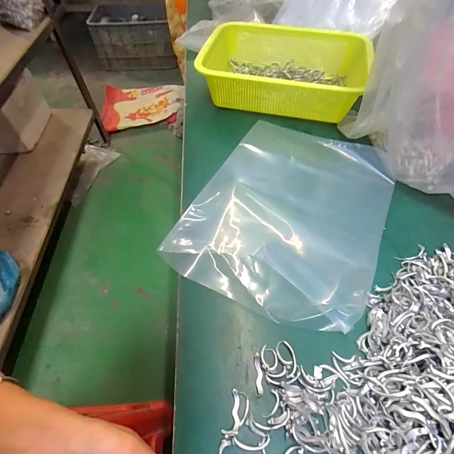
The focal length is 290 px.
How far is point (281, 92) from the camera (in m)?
0.442
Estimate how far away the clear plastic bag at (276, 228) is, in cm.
35.7
